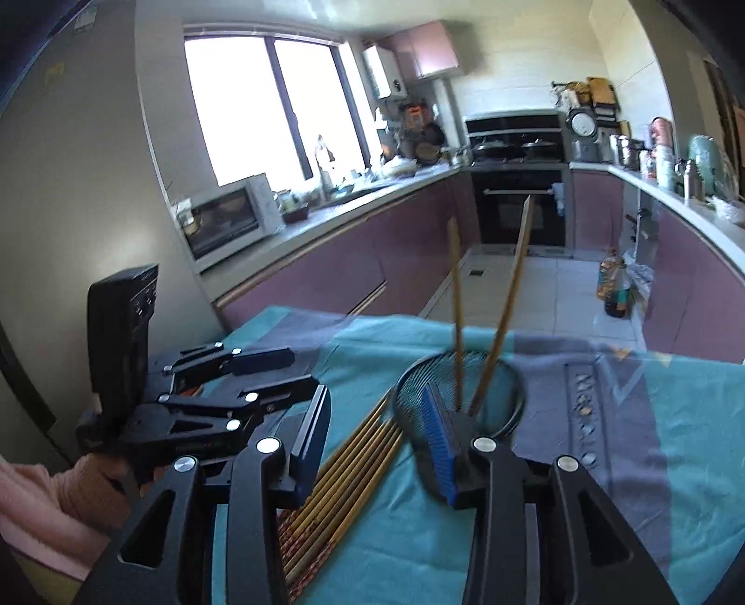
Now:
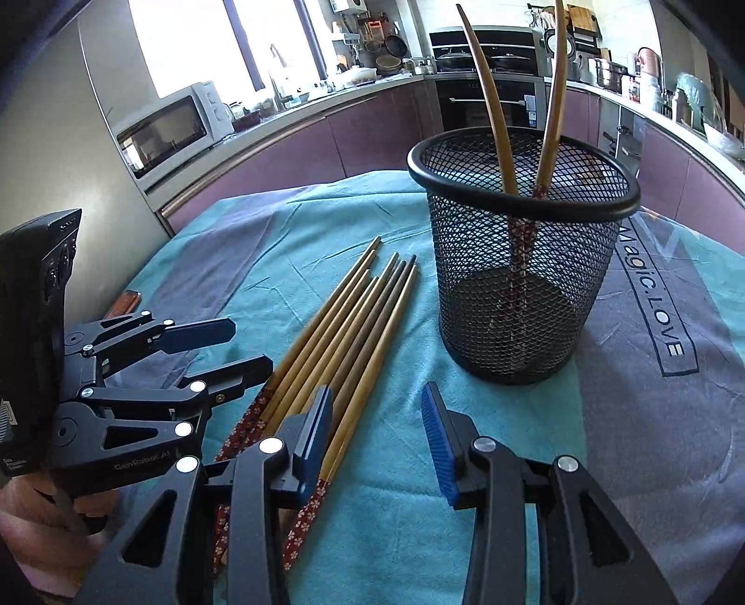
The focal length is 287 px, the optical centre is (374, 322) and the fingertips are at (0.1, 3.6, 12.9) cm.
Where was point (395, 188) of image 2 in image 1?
[410, 340]
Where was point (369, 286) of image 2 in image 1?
[378, 429]
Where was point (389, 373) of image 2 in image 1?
[382, 488]
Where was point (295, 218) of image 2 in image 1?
[334, 357]
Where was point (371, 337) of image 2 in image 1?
[374, 464]
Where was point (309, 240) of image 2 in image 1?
[342, 380]
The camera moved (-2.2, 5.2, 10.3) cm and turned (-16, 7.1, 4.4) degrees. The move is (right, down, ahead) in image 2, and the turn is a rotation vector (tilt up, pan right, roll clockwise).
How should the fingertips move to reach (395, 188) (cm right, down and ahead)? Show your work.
In image 1: (410, 340)
Lens distortion: too large to triangulate
Depth by eye: about 26.0 cm
Right of the camera: about 2.1 cm
Down from the camera: about -13.2 cm
Offset = (right, down, depth) - fingertips = (2.1, -13.2, 26.0) - (0.1, 3.6, 12.9) = (2.0, -16.8, 13.1) cm
Between the fingers? no
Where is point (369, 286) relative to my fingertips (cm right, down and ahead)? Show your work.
In image 1: (378, 429)
Lens distortion: too large to triangulate
Depth by eye: about 18.7 cm
Right of the camera = (x - centre x) * depth / focal length = (369 - 374) * 18.7 / 287 = -0.3 cm
Down from the camera = (y - centre y) * depth / focal length = (286 - 322) * 18.7 / 287 = -2.3 cm
Offset = (right, down, depth) - fingertips = (-0.3, -2.3, 18.7) - (0.1, 3.6, 12.9) = (-0.4, -5.9, 5.8) cm
Between the fingers? no
